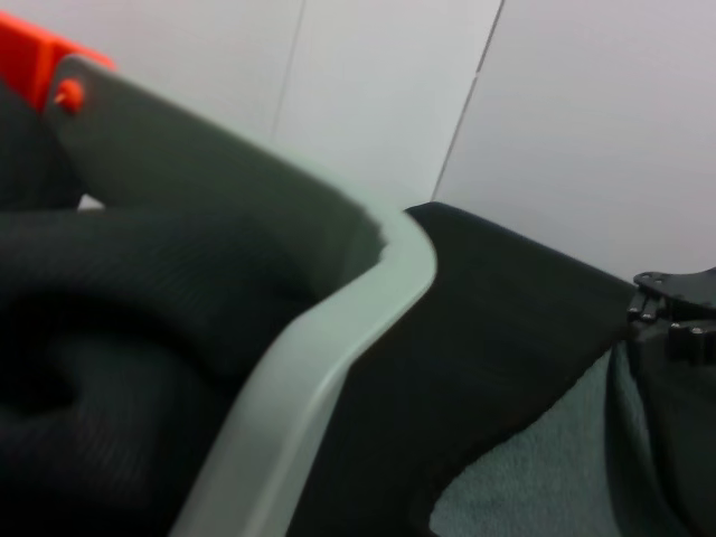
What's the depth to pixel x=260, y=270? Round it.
About 5 inches.
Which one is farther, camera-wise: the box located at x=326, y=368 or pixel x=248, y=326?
Pixel x=248, y=326.
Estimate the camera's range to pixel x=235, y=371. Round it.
About 5 inches.
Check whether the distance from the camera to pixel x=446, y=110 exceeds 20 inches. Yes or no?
Yes.
